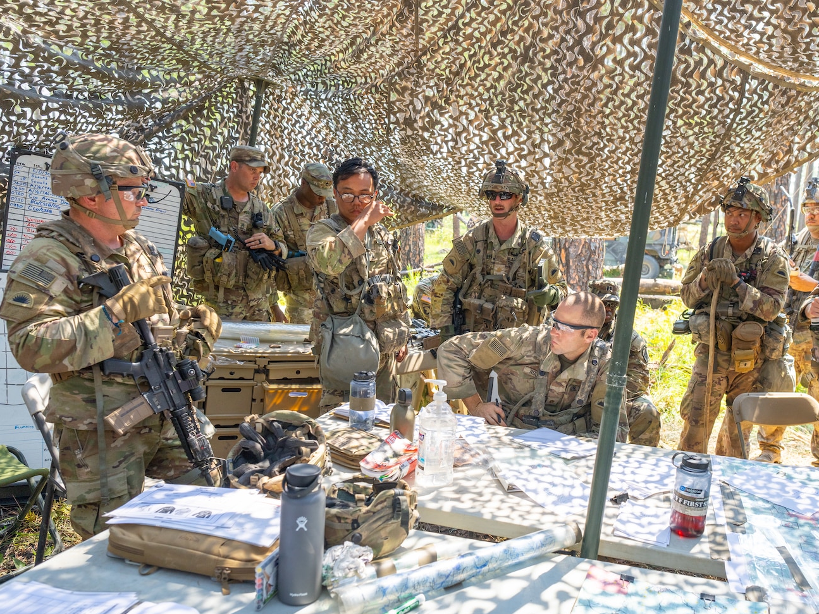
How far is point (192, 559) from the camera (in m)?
1.54
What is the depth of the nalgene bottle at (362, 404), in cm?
256.8
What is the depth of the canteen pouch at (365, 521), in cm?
165.6
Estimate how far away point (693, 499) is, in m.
1.87
